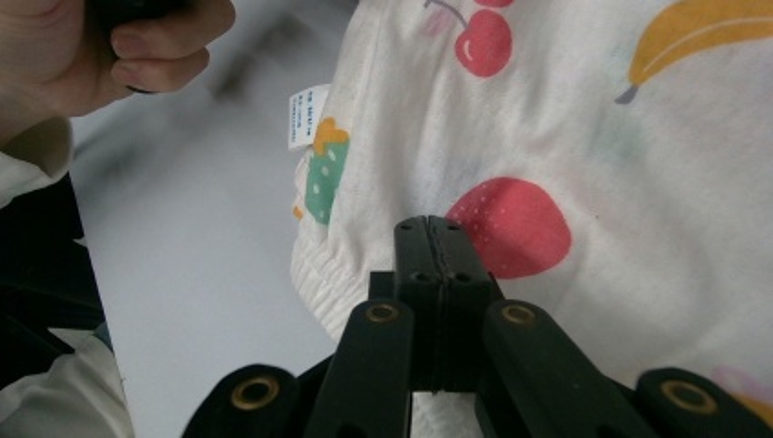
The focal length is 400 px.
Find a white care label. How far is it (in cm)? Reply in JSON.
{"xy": [305, 114], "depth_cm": 17.1}
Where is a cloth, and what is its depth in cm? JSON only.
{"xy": [564, 137], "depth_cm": 10.1}
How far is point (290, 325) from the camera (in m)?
0.147
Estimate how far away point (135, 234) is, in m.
0.224
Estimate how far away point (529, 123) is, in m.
0.105
